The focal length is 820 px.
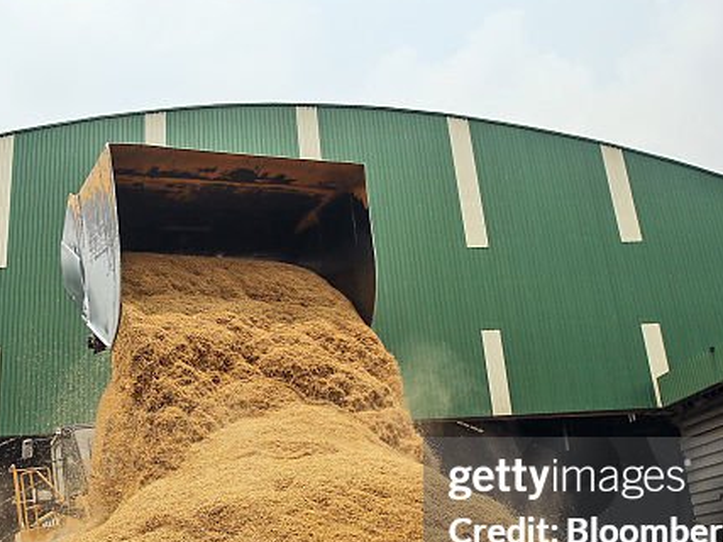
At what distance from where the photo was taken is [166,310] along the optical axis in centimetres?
588

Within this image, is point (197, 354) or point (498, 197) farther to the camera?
point (498, 197)

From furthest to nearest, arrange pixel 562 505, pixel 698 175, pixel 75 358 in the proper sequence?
pixel 698 175 > pixel 75 358 > pixel 562 505

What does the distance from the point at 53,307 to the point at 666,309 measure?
1349cm

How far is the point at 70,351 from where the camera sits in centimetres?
1690

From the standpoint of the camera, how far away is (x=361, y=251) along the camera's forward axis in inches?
269

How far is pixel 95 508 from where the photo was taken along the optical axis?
17.7 feet

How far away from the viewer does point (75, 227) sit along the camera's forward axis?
24.1 ft

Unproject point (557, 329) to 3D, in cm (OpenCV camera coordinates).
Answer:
(417, 131, 1849)

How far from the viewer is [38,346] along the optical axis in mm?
16845

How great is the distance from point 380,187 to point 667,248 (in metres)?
6.72

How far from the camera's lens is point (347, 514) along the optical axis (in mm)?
3944

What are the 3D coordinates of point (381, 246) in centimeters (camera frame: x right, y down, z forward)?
(38, -52, 1847)

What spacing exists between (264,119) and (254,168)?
1298 centimetres

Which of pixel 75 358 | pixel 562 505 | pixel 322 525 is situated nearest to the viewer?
pixel 322 525

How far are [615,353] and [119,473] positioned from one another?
15.0 m

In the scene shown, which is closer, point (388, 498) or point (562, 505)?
point (388, 498)

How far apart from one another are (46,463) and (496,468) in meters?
13.1

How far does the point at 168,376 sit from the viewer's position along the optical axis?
539cm

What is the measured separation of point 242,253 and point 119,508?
2.95 m

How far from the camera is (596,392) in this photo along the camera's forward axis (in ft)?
59.2

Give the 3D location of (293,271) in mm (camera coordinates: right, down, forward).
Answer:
(-596, 15, 6940)

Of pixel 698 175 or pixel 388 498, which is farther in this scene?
pixel 698 175
